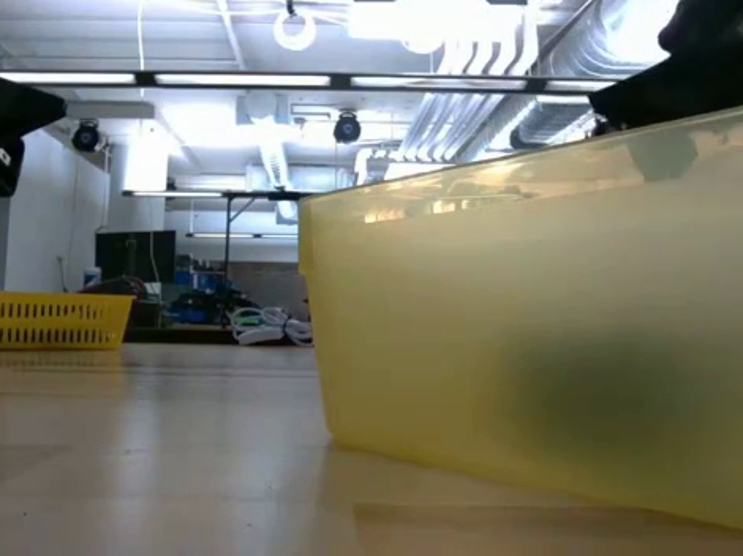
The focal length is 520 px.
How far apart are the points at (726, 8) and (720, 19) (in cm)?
0.8
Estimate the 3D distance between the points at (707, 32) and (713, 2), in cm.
2.1
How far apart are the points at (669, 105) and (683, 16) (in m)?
0.098
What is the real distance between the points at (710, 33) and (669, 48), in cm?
4.0
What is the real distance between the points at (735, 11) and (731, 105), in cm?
7.3
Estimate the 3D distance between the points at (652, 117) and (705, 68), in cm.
4.5
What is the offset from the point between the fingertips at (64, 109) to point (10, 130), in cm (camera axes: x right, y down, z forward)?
-3.8, 1.7, -0.6
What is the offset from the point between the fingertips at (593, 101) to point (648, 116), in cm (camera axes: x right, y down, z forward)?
4.0, 1.3, -0.6
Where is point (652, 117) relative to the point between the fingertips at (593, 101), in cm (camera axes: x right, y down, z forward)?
4.2, 1.5, -0.7
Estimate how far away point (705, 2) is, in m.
0.404
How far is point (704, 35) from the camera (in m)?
0.412
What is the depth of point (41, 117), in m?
0.389
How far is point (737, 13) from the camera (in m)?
0.392
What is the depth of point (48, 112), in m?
0.386
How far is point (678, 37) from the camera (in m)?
0.433
